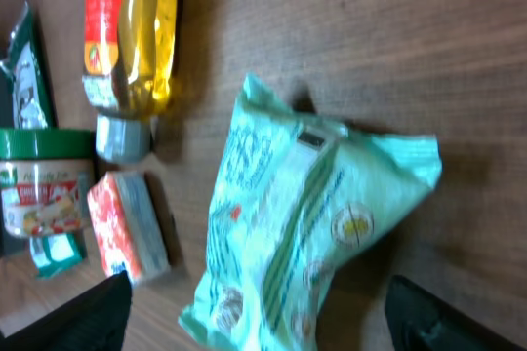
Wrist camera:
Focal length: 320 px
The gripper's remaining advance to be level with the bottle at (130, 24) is 104 mm.
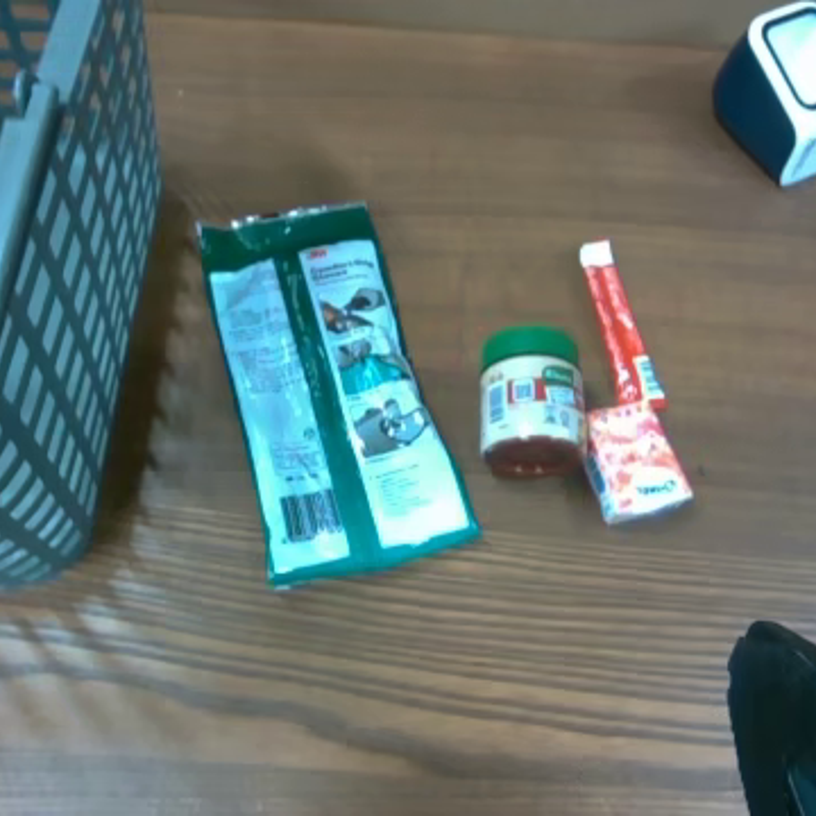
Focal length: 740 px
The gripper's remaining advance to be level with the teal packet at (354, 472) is 349 mm.
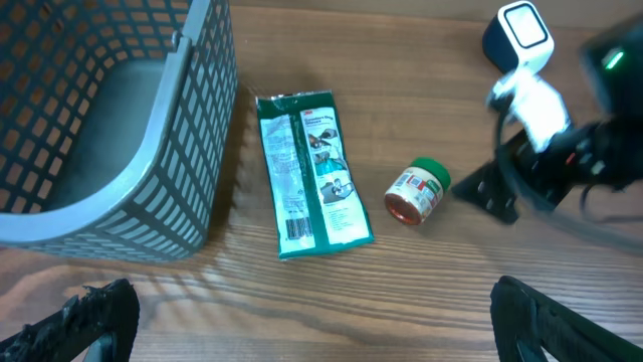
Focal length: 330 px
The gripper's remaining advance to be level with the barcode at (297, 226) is 324 mm.
